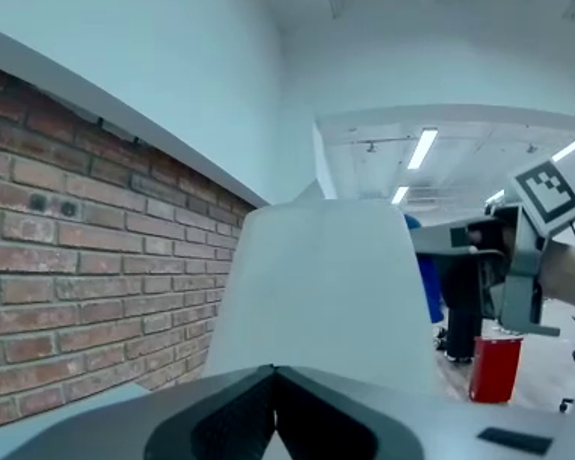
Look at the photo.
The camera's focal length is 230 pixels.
farthest of the point at <272, 85> and the point at <461, 211>:
the point at <461, 211>
real distance the point at <461, 211> to the point at <171, 347>:
22 feet
3D dist the point at <209, 282> to the point at <414, 121>:
6 feet
the point at <171, 347> camera depth:
2 feet
the point at <209, 282> depth:
3 feet
camera depth of the point at <314, 160>:
5 feet
